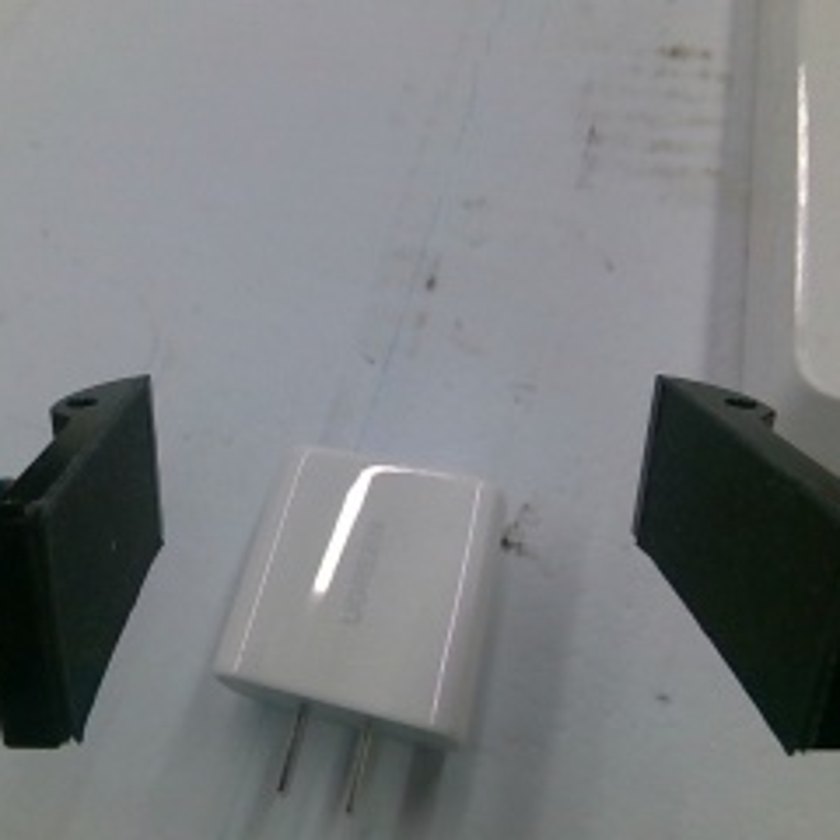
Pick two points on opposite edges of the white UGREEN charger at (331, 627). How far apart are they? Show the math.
True span ≈ 4.5 cm
Edge pixels: (237, 609), (477, 657)
Span in pixels = sqrt((477 - 237)^2 + (657 - 609)^2) = 245 px
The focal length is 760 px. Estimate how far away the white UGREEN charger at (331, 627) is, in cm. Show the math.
Depth = focal length * true span / span in pixels = 760 * 4.5 / 245 = 14.0 cm
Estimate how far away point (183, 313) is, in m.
0.21
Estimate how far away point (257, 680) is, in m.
0.14
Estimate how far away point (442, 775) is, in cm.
14.9
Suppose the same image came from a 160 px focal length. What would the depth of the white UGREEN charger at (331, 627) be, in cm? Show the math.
Depth = focal length * true span / span in pixels = 160 * 4.5 / 245 = 2.9 cm
